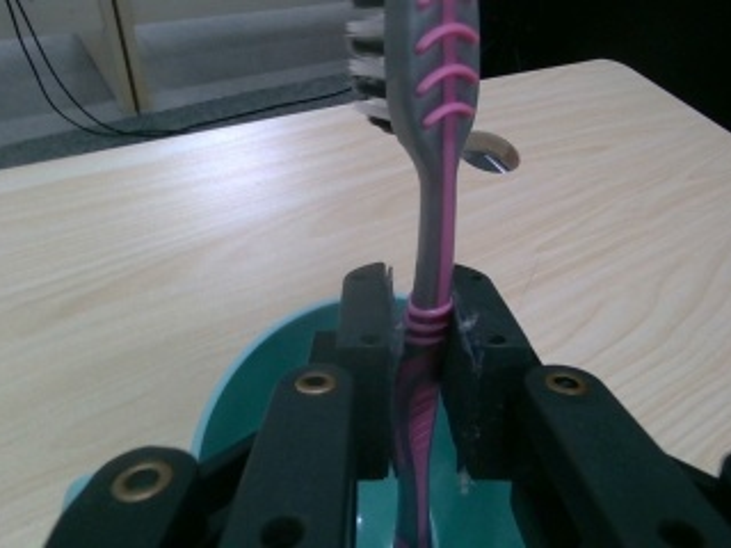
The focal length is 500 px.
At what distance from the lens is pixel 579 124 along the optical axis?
0.412 meters

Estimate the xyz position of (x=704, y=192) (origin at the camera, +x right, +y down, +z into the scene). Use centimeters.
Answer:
(26.0, -6.2, 37.6)

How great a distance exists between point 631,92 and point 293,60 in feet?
4.401

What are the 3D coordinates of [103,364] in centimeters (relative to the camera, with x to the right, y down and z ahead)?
(-11.4, 3.9, 21.5)

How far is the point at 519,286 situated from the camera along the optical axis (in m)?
0.283

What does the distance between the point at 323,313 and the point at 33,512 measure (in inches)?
5.76

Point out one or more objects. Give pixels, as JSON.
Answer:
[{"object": "teal cup", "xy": [259, 396]}]

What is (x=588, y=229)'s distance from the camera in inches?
12.85

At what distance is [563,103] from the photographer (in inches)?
16.94

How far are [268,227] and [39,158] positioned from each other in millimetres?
1153

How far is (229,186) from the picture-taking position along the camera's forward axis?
0.297 metres

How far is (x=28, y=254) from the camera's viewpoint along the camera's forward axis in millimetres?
244

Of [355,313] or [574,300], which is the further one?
[574,300]

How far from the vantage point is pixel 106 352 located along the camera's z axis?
21.8cm

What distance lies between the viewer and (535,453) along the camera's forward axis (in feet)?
0.229

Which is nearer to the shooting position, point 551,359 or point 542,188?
point 551,359

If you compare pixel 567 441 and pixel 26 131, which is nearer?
pixel 567 441

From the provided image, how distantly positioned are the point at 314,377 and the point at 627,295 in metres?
0.272
